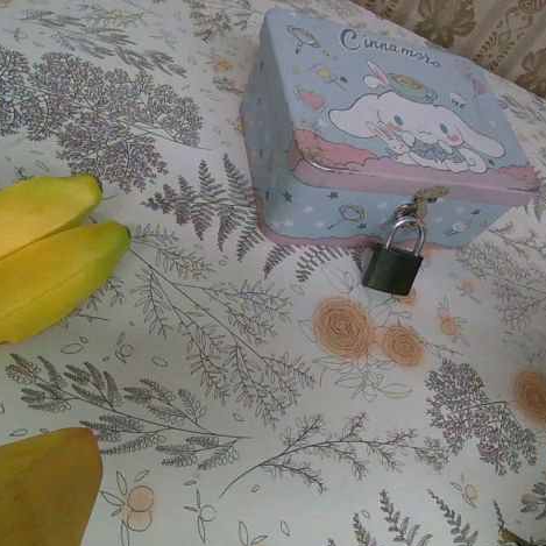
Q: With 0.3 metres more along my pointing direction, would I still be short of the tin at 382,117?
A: No.
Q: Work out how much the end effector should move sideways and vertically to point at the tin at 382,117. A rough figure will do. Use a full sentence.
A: The alignment correction needed for the tin at 382,117 in the gripper's own frame is 0.04 metres to the right and 0.04 metres up.
